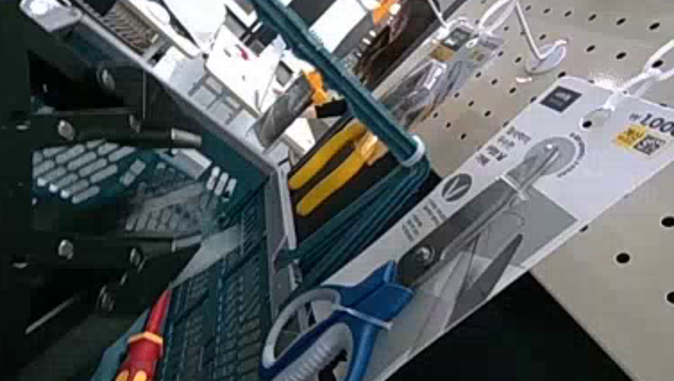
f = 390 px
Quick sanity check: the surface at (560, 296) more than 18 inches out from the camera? nope
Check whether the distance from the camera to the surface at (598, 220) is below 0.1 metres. nope
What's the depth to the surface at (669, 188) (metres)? about 0.205 metres
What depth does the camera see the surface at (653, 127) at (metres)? about 0.138 metres
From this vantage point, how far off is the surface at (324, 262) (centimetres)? about 24.5 centimetres
